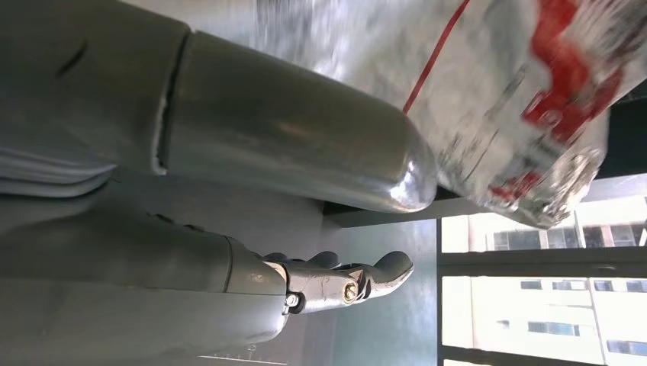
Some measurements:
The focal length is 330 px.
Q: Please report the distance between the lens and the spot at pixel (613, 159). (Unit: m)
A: Roughly 0.177 m from the viewpoint.
